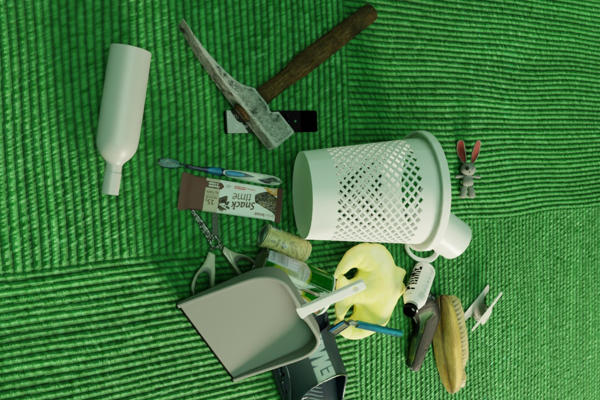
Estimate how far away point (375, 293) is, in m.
0.877
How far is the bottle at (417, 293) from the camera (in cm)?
94.0
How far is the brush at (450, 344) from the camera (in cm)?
100.8
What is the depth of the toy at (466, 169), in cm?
102.6
